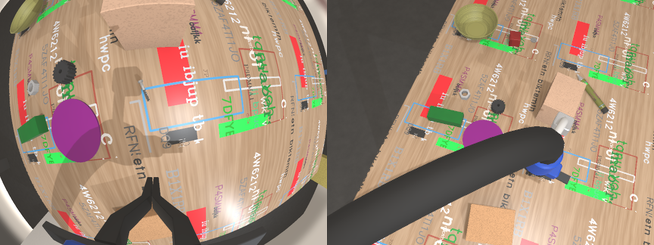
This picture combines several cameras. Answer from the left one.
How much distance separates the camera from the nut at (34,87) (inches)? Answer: Roughly 5.8 inches.
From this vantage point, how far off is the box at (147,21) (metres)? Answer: Close to 0.094 metres.
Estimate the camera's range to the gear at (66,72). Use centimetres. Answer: About 13.9 centimetres.
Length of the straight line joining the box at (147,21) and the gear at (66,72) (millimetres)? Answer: roughly 134 millimetres
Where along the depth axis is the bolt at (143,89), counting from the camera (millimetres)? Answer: I'd say 163 millimetres.
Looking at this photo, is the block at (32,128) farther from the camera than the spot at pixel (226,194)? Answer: no
